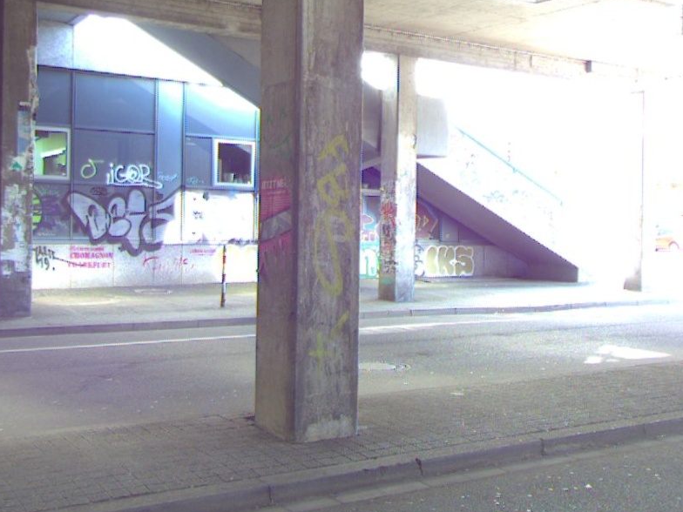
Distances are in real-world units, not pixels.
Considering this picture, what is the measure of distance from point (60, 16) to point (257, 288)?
12.3m

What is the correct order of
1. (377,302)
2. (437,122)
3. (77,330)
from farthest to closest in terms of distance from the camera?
1. (437,122)
2. (377,302)
3. (77,330)

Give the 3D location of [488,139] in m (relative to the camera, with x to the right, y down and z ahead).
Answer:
(3.75, -2.89, 22.21)

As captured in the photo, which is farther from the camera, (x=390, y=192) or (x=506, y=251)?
(x=506, y=251)

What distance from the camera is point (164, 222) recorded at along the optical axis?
1731cm

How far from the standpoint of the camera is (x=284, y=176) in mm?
5235

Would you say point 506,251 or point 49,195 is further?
point 506,251

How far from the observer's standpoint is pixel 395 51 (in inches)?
624

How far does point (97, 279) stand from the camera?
54.2 ft

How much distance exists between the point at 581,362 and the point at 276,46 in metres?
5.15

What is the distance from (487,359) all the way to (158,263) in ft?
32.1

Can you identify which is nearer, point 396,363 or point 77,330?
point 396,363

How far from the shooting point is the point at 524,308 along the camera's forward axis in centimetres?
1512

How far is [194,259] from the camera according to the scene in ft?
58.1

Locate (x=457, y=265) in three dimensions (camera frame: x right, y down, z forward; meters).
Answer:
(2.90, 0.22, 21.82)

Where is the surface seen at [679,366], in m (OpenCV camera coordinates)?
(3.11, 0.97, 8.17)

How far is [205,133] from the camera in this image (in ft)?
57.9

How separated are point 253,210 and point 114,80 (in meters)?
12.1

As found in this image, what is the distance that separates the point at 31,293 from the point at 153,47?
5396 mm

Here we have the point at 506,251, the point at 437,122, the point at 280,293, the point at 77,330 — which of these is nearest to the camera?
the point at 280,293

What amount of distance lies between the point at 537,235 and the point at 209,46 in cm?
957

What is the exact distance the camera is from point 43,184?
15.9 metres

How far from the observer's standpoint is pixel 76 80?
16.1 meters
